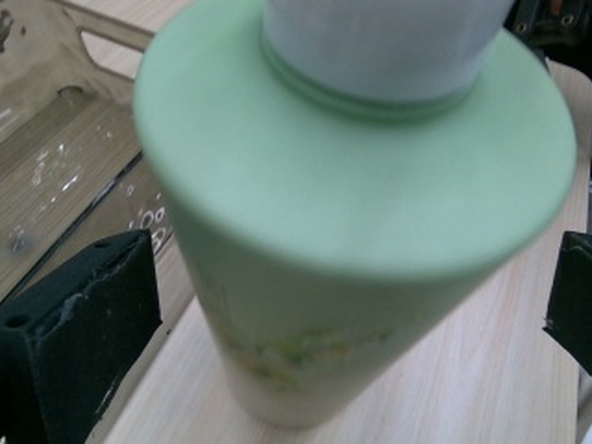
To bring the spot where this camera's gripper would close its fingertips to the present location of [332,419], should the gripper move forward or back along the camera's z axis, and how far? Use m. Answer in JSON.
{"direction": "forward", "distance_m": 0.093}

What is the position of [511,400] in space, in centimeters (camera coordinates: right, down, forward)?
(12.0, 10.0, 21.6)

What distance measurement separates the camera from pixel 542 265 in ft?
0.870

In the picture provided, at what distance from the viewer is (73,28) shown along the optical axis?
0.274 metres

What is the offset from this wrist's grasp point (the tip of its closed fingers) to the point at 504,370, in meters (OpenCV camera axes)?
(0.105, 0.079, 0.112)

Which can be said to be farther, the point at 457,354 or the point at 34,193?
the point at 34,193

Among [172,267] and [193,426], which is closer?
[193,426]

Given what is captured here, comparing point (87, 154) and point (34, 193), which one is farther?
point (87, 154)

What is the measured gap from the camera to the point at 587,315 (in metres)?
0.075

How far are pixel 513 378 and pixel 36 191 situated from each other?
31.8 centimetres

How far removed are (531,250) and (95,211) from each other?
29.5cm

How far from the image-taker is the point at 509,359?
0.229 metres

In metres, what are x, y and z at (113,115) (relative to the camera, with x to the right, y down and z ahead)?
(-0.139, -0.081, 0.312)

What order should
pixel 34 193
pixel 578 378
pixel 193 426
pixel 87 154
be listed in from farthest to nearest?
pixel 87 154, pixel 34 193, pixel 578 378, pixel 193 426

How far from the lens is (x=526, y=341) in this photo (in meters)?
0.235

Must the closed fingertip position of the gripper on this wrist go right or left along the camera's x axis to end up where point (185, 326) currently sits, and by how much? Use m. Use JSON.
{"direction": "left", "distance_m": 0.077}

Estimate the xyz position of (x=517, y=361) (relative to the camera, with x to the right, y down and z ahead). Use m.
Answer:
(0.130, 0.082, 0.228)

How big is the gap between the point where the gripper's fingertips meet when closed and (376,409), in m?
0.138

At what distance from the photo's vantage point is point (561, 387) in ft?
0.726

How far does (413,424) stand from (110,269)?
7.47 inches

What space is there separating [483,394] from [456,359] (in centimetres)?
2.3

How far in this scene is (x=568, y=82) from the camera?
0.385 metres

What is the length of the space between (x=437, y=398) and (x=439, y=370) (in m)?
0.015

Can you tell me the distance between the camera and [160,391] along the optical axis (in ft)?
0.693

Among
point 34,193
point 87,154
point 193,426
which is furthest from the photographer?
point 87,154

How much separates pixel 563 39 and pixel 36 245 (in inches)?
13.26

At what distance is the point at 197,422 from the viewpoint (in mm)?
204
